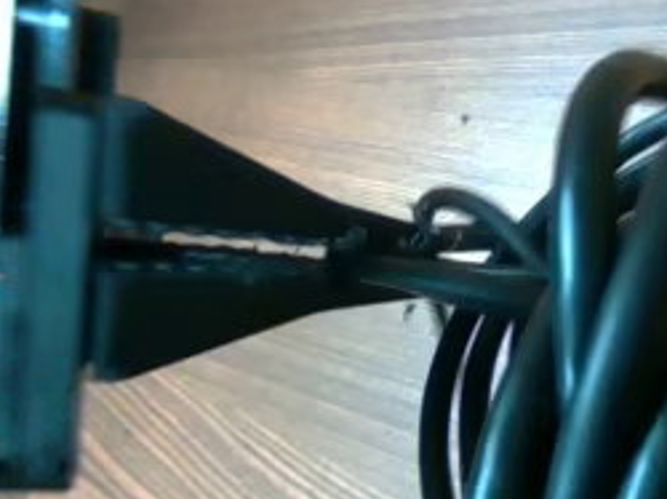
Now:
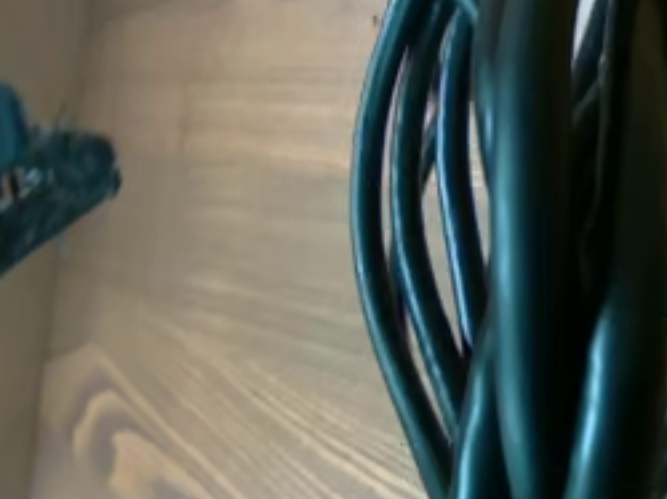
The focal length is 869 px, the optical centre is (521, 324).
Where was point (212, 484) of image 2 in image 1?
out of view
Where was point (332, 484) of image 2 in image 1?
out of view
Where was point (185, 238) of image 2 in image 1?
hidden
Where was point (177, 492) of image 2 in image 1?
out of view
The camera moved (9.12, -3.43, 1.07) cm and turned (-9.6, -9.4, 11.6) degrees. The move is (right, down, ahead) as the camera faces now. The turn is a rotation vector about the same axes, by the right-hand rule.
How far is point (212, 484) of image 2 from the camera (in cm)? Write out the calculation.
Match in image 1: out of view, so can't triangulate
Estimated depth ≈ 55.3 cm
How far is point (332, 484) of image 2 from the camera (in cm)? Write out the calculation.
Match in image 1: out of view, so can't triangulate
Estimated depth ≈ 45.2 cm
